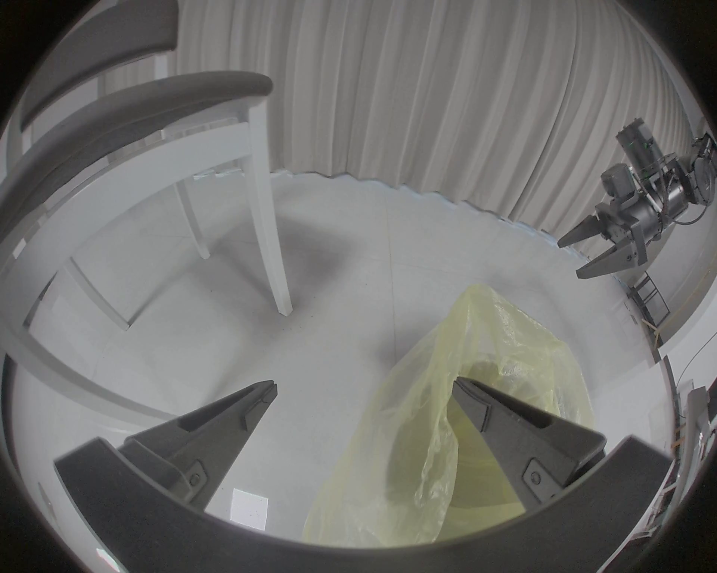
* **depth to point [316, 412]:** 33.2 cm
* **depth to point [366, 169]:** 100.3 cm
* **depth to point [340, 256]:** 62.4 cm
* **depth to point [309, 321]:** 46.0 cm
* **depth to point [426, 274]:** 62.5 cm
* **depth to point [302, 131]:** 86.4 cm
